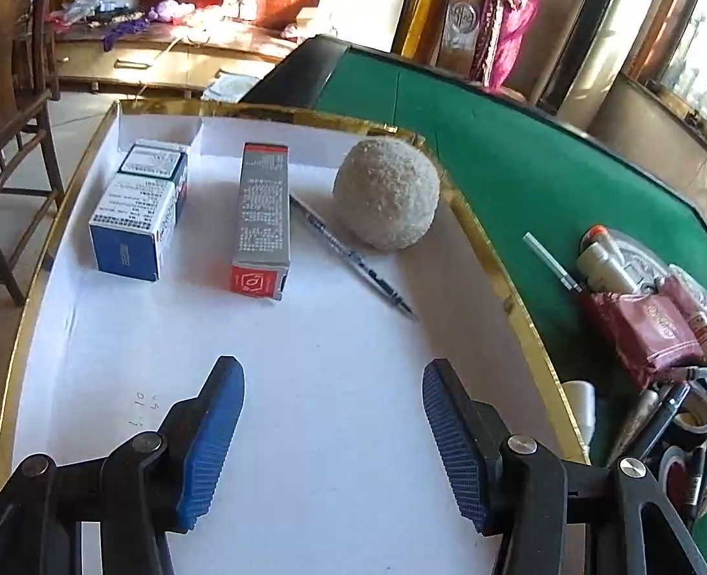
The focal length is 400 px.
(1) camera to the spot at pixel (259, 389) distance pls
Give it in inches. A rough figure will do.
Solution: 7
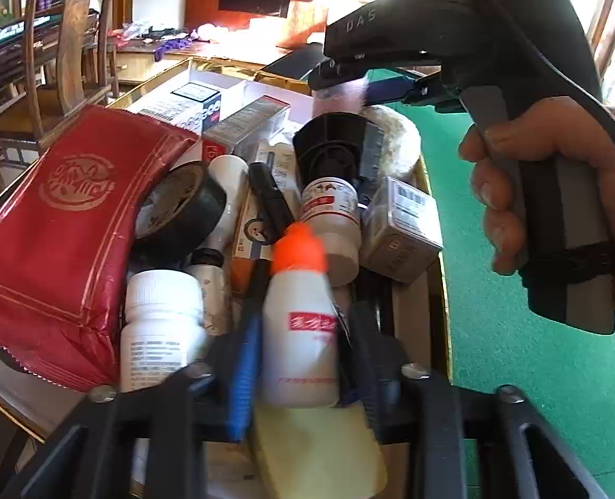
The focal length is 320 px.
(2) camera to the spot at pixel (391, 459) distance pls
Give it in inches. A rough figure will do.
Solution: 4
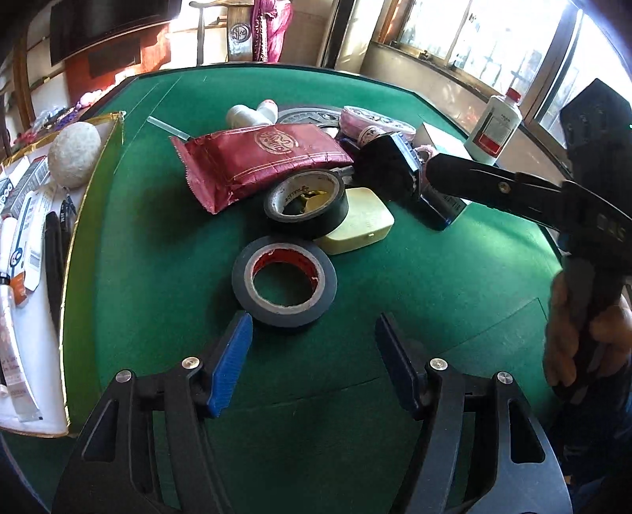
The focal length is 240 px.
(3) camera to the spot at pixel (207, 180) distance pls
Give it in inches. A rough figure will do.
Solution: 6
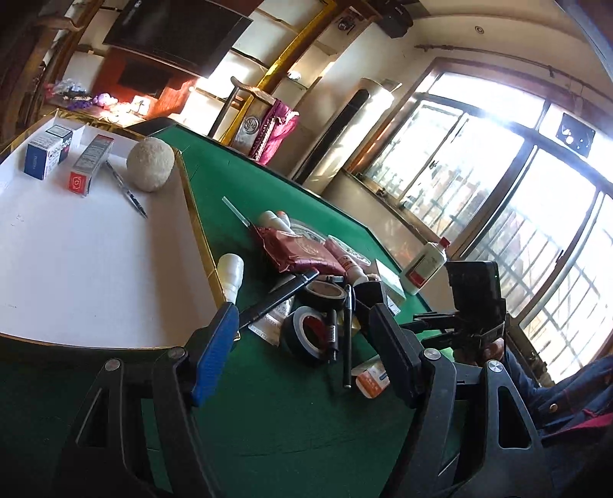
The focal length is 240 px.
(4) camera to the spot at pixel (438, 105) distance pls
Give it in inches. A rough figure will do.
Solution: 63
